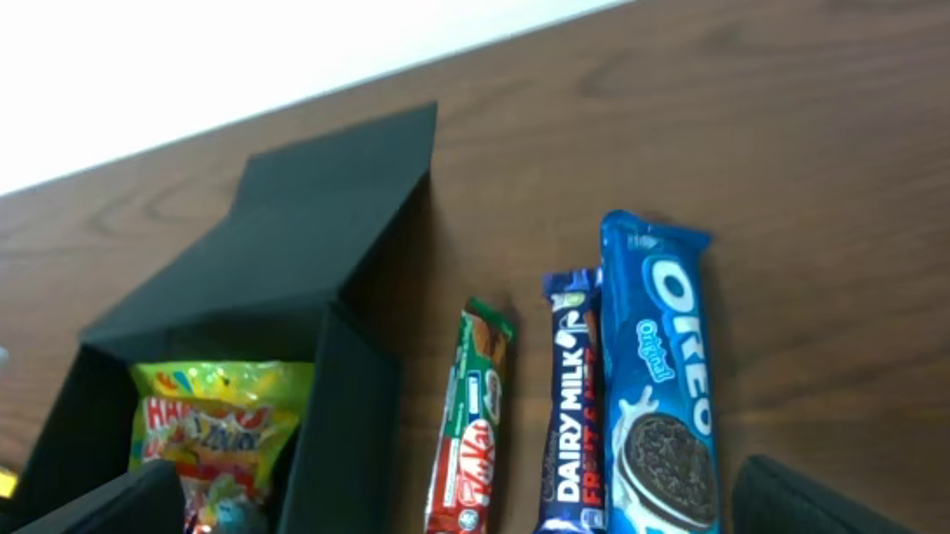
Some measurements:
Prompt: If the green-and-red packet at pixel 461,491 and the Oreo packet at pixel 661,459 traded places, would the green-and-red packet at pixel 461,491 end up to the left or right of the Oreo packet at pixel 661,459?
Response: right

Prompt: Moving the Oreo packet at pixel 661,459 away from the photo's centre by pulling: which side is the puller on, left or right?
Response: right

